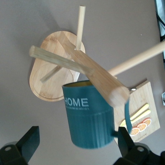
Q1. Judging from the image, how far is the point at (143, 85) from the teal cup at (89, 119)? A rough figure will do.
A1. Looks like 16 inches.

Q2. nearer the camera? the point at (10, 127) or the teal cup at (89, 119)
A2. It's the teal cup at (89, 119).

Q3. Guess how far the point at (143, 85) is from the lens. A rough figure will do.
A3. Somewhere near 20 inches.

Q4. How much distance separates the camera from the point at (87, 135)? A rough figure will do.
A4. The camera is 7 inches from the point at (87, 135).

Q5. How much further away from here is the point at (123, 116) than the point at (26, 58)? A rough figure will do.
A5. Around 7 inches, I think.

